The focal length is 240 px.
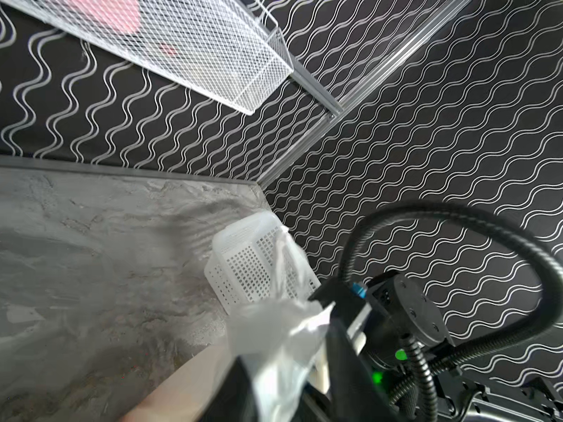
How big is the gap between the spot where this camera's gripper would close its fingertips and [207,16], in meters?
0.300

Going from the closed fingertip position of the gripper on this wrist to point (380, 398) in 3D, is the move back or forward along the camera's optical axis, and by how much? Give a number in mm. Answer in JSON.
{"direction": "back", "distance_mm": 33}

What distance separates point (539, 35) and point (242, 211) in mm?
872

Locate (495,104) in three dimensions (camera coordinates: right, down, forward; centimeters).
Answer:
(54.7, -25.4, 54.8)

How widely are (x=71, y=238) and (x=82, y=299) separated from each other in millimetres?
94

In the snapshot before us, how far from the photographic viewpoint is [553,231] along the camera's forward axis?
0.494m

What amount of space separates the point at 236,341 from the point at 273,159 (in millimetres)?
823

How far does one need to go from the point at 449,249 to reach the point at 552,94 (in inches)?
16.09

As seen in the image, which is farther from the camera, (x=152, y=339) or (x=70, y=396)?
(x=152, y=339)

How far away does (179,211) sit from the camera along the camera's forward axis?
0.586m

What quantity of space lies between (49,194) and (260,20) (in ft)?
1.458

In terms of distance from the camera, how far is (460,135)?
59.4cm

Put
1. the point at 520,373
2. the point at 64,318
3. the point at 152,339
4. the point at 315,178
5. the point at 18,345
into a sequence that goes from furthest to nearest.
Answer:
the point at 315,178
the point at 520,373
the point at 152,339
the point at 64,318
the point at 18,345

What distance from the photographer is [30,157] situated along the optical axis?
431 millimetres

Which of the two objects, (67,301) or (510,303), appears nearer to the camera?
(67,301)

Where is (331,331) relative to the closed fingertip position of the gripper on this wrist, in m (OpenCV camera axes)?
(0.014, 0.001, 0.002)

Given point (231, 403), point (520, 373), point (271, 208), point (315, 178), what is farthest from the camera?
point (271, 208)

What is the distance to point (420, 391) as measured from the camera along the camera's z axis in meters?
0.174

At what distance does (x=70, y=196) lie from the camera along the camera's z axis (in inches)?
17.12

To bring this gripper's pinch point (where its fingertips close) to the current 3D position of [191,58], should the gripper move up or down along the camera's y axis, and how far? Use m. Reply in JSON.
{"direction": "up", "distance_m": 0.216}

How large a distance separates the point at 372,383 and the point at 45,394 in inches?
16.52

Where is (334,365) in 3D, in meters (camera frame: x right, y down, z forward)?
(0.019, 0.051, 0.085)

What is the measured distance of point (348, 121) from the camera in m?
0.779

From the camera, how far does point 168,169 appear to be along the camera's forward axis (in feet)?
2.087

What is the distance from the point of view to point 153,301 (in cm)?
44.4

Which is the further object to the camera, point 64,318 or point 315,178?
point 315,178

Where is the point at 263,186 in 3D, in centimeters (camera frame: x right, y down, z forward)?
(-6.9, -9.8, 96.4)
